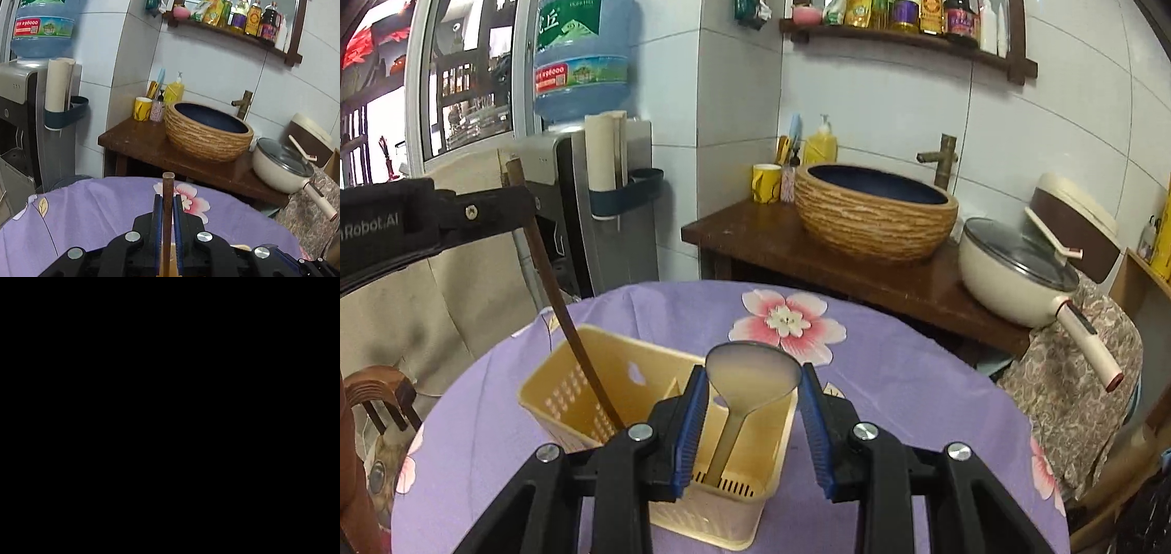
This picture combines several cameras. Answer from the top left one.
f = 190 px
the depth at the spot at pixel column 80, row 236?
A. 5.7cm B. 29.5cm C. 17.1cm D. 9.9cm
B.

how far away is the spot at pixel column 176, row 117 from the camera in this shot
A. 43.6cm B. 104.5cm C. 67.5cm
C.

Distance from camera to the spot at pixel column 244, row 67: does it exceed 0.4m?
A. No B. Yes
B.

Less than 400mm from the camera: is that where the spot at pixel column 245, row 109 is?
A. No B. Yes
A.

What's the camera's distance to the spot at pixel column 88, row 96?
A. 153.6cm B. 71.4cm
B.

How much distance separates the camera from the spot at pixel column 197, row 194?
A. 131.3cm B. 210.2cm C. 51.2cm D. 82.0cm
C.

